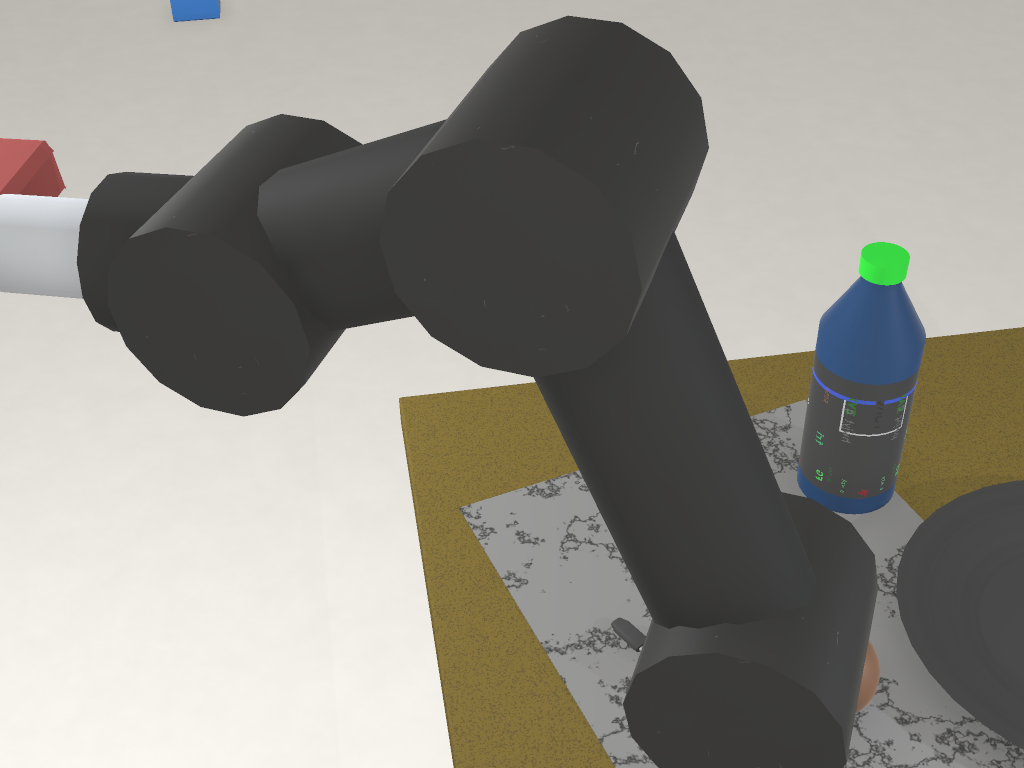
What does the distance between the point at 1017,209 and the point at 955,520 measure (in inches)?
91.33

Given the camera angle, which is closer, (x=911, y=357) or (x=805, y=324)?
(x=911, y=357)

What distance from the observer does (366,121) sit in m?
3.427

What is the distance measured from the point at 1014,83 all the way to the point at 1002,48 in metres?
0.212

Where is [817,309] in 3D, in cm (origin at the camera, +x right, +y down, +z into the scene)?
(61.2, -14.9, 275.5)

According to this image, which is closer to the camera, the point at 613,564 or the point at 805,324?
the point at 613,564

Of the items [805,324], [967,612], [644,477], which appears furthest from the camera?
[805,324]

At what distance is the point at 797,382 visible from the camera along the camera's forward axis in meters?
1.076

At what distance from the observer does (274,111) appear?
3.479 metres

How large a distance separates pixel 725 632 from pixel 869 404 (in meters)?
0.380

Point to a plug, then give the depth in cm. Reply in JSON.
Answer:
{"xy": [629, 633], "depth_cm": 86.7}

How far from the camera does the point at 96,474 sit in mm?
2401

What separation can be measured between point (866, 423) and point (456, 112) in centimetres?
51.3

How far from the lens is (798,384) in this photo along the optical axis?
107.4cm

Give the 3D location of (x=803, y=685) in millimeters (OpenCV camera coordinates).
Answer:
(115, 119, 544)

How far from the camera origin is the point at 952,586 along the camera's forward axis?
888 mm

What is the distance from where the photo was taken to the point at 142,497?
235.2 cm

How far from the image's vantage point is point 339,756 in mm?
1924
